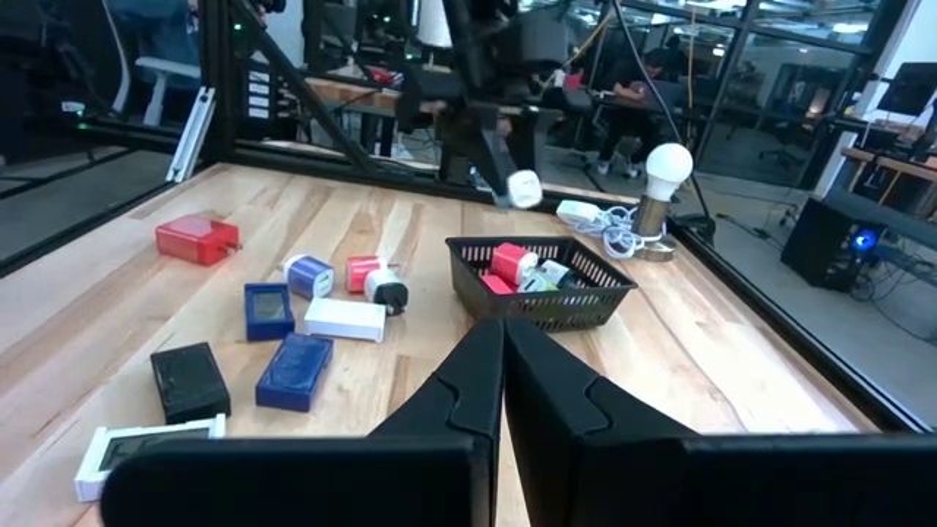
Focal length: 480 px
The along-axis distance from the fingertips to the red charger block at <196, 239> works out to 32 cm.
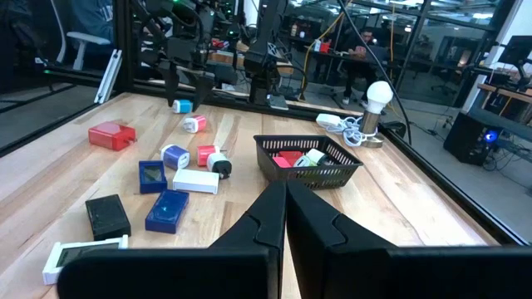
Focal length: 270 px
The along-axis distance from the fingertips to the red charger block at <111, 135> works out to 32 cm.
